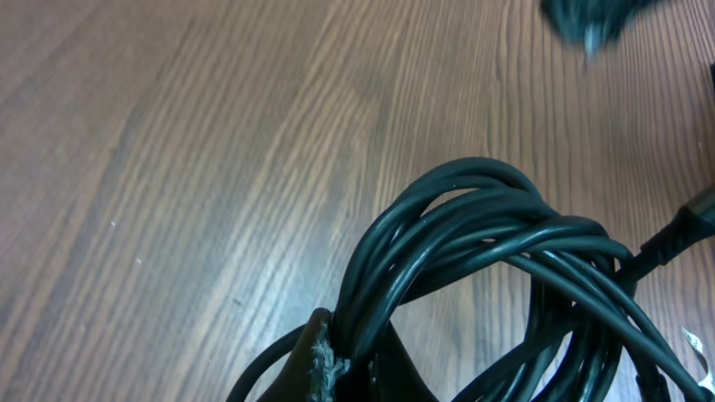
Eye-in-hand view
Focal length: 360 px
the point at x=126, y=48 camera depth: 31.8cm
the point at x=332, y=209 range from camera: 26.8cm
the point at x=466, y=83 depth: 32.3cm
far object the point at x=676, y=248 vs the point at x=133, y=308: The point at x=133, y=308
